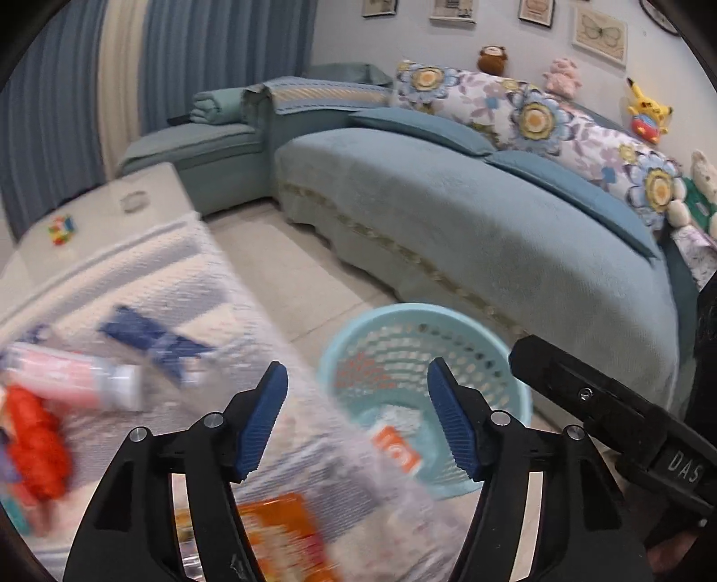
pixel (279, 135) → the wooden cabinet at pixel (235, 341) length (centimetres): Not visible.
light-blue basket pixel: (515, 395)
pixel (285, 513) / pixel (504, 265) distance (centimetres): 59
lens-to-pixel (514, 139) distance (centimetres): 86
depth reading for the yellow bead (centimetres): Yellow bead not visible.
